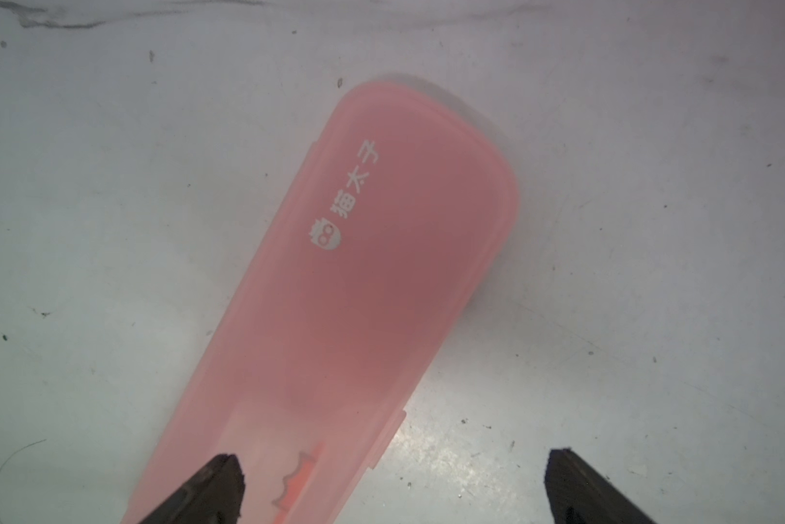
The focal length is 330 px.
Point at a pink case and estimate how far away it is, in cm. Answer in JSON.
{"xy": [385, 235], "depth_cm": 12.5}
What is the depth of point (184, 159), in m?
0.124
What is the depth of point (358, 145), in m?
0.121
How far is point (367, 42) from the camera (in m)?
0.119
